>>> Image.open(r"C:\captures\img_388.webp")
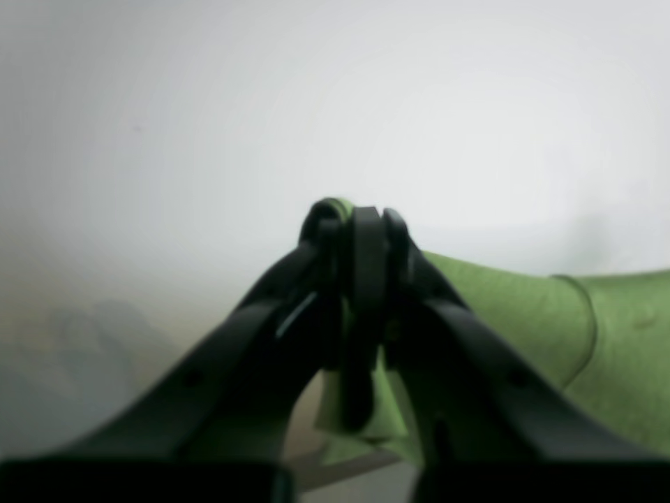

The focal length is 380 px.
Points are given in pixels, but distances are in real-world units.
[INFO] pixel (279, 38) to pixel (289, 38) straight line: 0.8 cm
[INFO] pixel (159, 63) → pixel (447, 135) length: 25.0 cm
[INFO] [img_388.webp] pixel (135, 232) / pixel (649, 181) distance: 53.1 cm
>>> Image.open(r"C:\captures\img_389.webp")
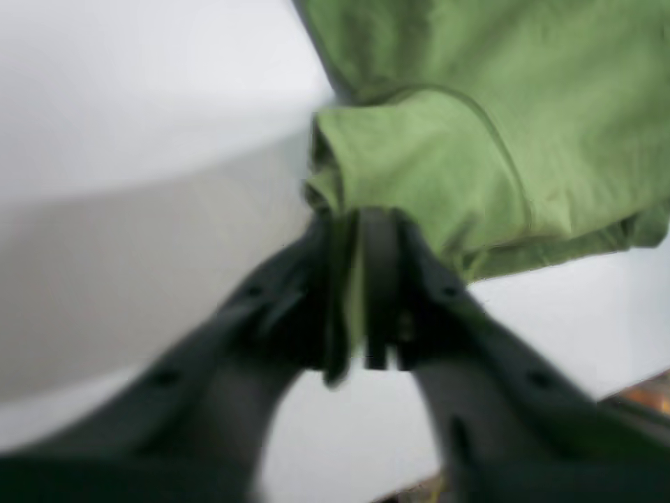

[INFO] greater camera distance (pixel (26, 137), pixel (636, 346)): Pixel (636, 346)
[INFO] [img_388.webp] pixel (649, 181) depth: 40.6 cm
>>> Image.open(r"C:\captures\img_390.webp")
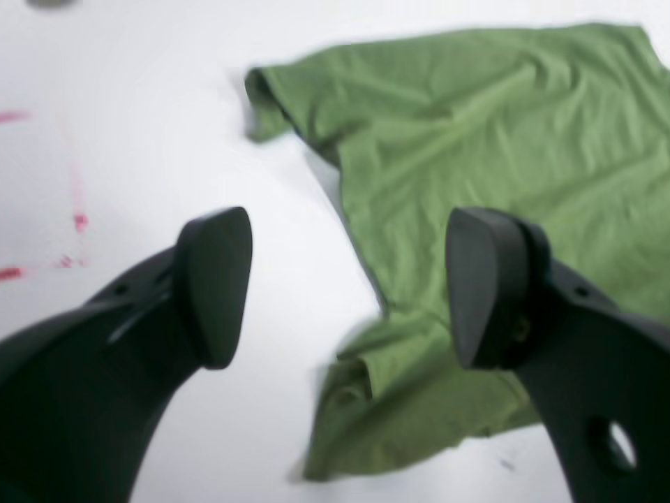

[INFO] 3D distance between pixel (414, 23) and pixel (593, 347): 46.1 cm
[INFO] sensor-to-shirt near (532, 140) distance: 39.2 cm
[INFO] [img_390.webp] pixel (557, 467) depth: 30.5 cm
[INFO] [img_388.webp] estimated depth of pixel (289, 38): 31.4 cm
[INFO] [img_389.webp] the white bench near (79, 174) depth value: 22.4 cm
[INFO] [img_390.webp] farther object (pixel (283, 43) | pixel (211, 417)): Pixel (283, 43)
